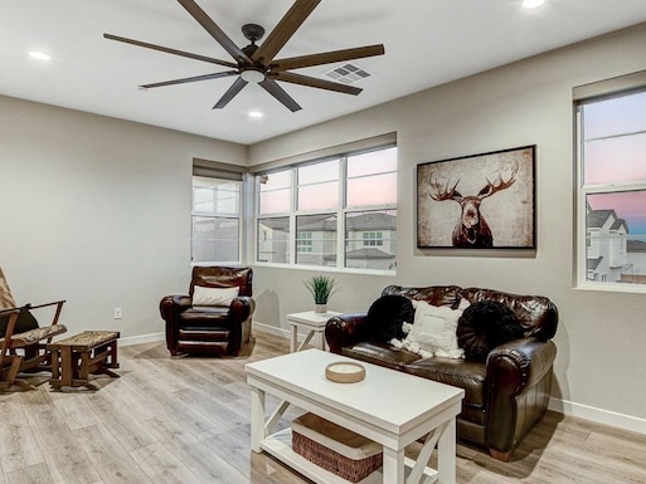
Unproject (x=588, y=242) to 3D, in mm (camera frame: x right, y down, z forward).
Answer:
(2011, 0, 2930)

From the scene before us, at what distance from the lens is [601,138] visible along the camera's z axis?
292 cm

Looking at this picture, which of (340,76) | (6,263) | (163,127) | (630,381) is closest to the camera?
(630,381)

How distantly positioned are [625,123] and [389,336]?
2359 millimetres

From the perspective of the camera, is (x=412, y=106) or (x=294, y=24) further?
(x=412, y=106)

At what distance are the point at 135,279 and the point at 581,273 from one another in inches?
186

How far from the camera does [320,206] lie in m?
5.14

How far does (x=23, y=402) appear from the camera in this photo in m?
3.09

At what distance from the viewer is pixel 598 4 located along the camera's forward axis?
244cm

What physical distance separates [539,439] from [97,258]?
15.4 feet

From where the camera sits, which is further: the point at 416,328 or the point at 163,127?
the point at 163,127

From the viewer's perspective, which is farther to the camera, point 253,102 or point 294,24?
point 253,102

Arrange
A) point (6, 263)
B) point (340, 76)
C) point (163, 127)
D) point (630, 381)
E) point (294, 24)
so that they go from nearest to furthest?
point (294, 24) < point (630, 381) < point (340, 76) < point (6, 263) < point (163, 127)

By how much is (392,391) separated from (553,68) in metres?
2.73

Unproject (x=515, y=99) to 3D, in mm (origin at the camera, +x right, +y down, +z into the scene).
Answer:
(1580, -1164, 3208)

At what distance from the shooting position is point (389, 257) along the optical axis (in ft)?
14.1

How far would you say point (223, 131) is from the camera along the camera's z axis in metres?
5.34

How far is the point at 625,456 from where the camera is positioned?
230 centimetres

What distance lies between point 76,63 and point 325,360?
3.19m

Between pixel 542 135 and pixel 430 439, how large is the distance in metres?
2.46

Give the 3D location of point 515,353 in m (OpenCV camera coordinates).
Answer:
(1.10, 0.64, 2.22)

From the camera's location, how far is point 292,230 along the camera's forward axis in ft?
18.0

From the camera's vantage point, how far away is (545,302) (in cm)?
280
